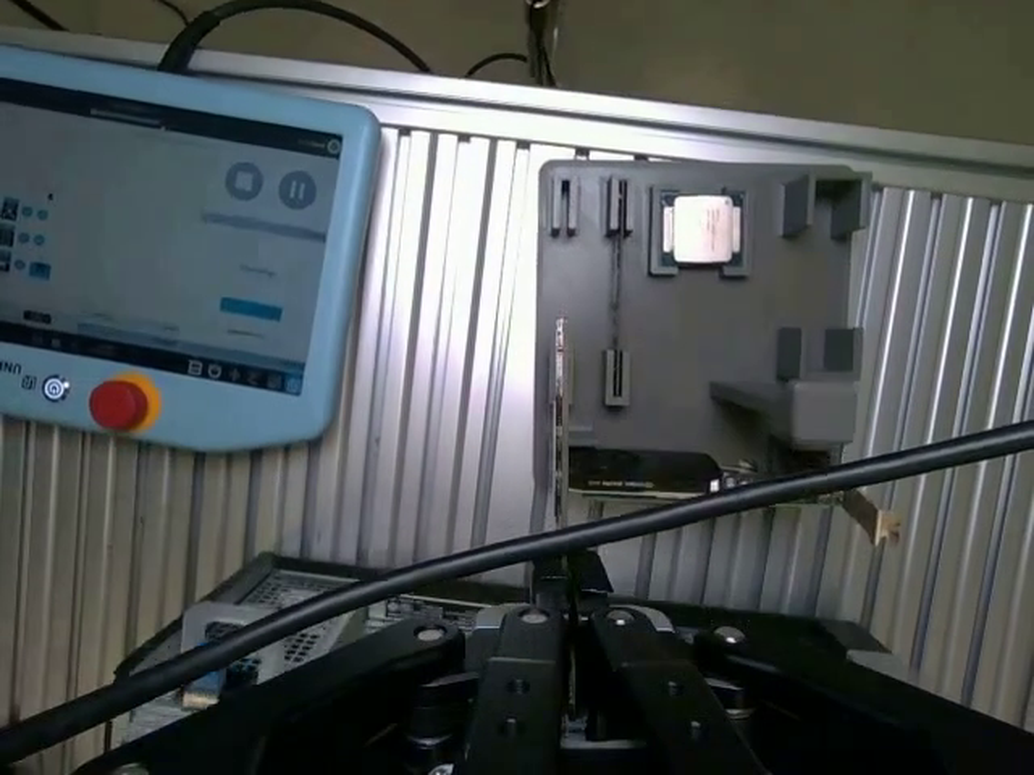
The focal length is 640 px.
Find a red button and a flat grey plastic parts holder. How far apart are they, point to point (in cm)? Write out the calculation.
Red button: at (118, 406), depth: about 37.8 cm
Flat grey plastic parts holder: at (816, 212), depth: about 41.8 cm
Difference across the image: about 45.5 cm
Depth difference = 41.8 - 37.8 = 4.0 cm
Distance = sqrt(difference across the image^2 + depth difference^2) = sqrt(45.5^2 + 4.0^2) = 45.7 cm
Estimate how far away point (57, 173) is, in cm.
39.9
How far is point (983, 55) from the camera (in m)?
1.216
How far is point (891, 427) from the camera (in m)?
0.434
